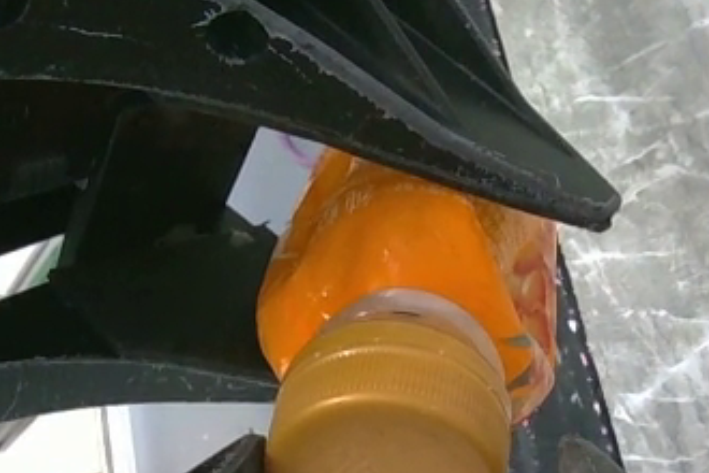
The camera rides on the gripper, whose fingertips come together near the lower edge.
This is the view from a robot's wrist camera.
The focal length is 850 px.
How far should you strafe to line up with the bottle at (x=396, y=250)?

Left: 0.3 cm

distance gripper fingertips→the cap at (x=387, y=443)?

2.0 cm

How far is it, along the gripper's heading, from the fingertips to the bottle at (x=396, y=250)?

2.7 cm

